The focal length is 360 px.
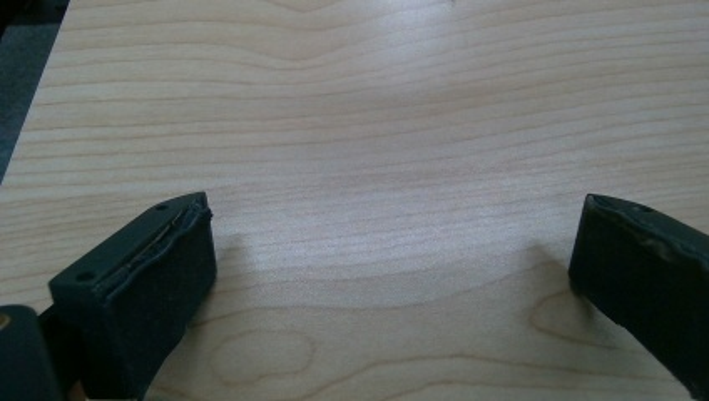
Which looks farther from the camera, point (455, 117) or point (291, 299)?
point (455, 117)

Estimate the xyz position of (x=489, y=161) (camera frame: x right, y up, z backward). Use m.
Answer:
(0.049, 0.014, -0.131)

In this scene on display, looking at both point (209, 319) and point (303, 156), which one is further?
point (303, 156)

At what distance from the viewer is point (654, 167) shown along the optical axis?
0.13m

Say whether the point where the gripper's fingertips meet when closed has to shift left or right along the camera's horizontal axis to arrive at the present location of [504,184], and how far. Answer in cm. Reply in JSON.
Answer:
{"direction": "right", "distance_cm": 4.2}

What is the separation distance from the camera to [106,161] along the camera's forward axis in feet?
0.44

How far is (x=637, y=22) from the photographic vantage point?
0.524 ft

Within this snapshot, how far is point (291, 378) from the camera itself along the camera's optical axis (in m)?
0.10

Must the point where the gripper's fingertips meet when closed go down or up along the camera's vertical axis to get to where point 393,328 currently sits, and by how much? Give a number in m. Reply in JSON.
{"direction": "down", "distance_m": 0.031}

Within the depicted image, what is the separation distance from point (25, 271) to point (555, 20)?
8.93 inches

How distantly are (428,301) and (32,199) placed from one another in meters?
0.14

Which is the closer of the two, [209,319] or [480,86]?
[209,319]

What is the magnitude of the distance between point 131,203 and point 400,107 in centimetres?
10.4

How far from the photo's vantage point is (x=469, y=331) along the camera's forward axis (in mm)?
106

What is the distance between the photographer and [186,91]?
0.485 ft

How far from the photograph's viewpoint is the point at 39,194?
0.417ft

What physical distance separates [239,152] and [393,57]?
0.08 metres

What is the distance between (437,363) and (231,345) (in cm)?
6.0

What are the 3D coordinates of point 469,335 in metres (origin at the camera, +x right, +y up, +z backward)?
(0.034, -0.040, -0.106)

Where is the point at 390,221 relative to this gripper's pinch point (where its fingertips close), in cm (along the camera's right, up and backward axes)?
(0.2, -0.1, -0.9)

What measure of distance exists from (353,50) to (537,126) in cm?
8.1

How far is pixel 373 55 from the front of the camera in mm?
154

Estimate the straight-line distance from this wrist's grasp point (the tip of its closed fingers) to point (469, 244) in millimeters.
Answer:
28

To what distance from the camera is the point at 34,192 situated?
127 mm

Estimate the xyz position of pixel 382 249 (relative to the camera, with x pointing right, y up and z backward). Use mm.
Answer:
(9, -16, -117)
